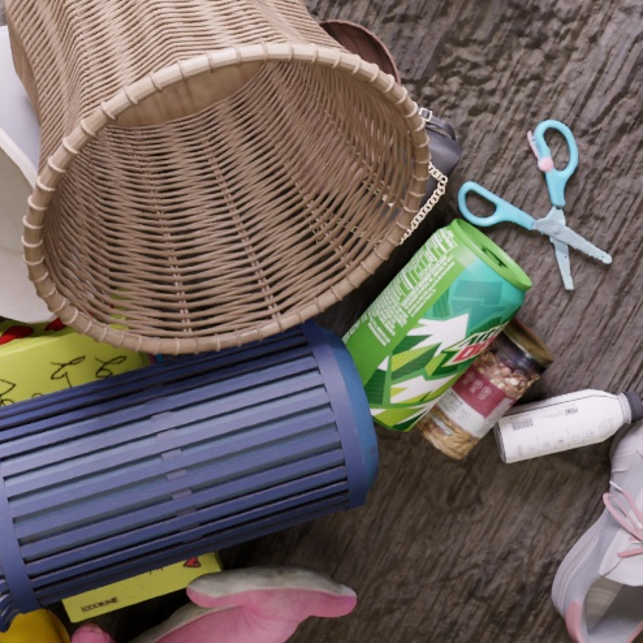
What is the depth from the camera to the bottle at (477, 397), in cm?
90.4
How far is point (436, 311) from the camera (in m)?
0.828
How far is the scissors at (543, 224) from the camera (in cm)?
89.1
